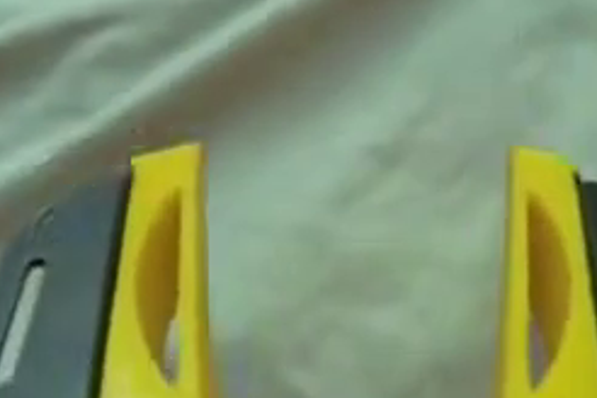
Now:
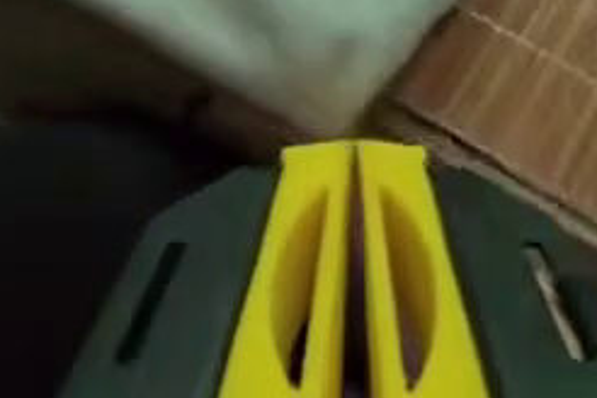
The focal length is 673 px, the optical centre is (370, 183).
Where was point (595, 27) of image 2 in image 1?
out of view
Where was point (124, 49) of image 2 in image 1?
out of view
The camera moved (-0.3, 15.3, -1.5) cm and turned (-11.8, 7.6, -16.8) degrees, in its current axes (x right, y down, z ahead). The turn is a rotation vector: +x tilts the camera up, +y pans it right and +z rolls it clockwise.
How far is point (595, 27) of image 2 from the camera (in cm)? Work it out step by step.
Same point in image 1: out of view, so can't triangulate
Estimated depth ≈ 21.1 cm
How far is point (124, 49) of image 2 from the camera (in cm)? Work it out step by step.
Same point in image 1: out of view, so can't triangulate
Estimated depth ≈ 22.1 cm
